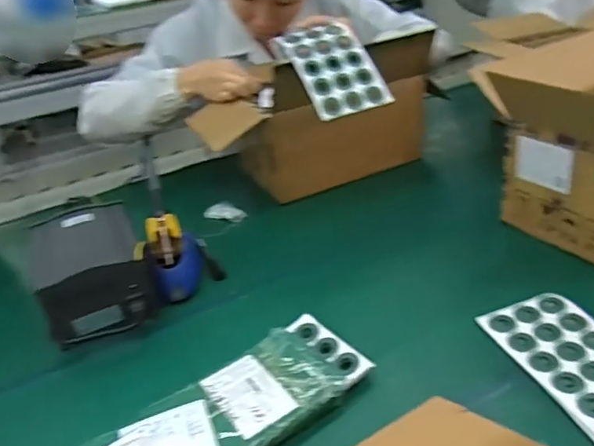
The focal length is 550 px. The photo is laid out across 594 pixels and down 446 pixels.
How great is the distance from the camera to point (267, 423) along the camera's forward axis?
0.51 m

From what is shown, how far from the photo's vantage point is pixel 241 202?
0.98 metres

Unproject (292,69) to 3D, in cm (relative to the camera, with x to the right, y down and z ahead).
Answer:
(-0.7, -22.2, 79.7)

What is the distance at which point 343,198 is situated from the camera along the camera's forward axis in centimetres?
97.3

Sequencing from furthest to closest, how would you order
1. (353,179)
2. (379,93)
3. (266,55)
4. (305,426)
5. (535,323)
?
(266,55), (353,179), (379,93), (535,323), (305,426)

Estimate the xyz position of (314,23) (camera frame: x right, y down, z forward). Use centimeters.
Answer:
(2.7, -31.1, 85.8)

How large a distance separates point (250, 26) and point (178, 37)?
141 mm

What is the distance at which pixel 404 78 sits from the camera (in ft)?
3.00

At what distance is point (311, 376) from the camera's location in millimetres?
557

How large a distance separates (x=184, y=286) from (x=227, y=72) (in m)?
0.39

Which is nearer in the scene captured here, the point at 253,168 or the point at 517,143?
the point at 517,143

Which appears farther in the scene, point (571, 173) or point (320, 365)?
point (571, 173)

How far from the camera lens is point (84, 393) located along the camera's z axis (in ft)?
2.37

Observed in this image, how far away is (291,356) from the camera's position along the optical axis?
22.86 inches

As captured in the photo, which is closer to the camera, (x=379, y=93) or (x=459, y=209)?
(x=379, y=93)

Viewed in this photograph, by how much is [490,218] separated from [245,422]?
51.0 centimetres

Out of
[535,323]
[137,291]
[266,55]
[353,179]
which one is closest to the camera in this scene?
[535,323]

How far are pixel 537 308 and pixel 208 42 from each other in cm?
78.8

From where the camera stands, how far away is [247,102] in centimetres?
93.0

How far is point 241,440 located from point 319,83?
48.8cm

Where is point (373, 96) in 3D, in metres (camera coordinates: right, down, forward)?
(0.108, -0.179, 0.774)

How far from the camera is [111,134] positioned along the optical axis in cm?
104.3

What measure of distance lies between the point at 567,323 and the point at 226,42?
830mm
